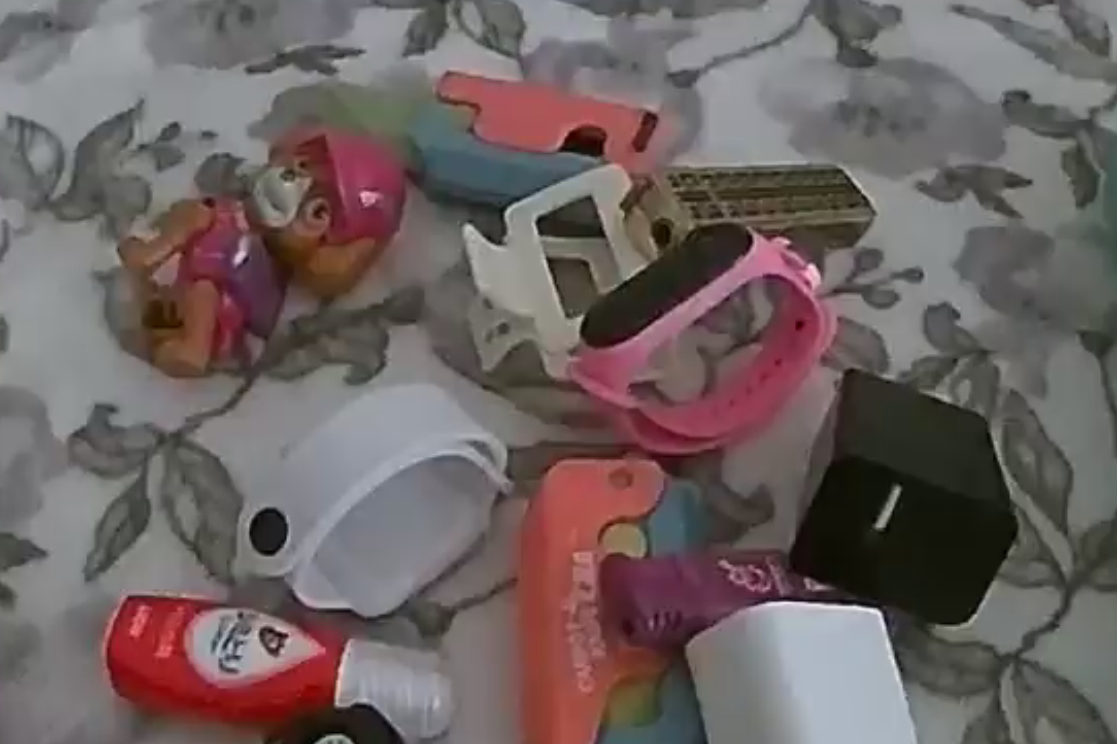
<question>Estimate how far from the lens the black box at (907, 518) is. Measure in inches.</question>
<answer>10.0</answer>
<question>For a two-finger grasp, how wide is the pink toy at (334, 192)? Measure in inches.</question>
<answer>1.5</answer>
<question>Tell me the distance between the camera and the pink toy at (334, 192). Measure in inches.</question>
<answer>12.4</answer>
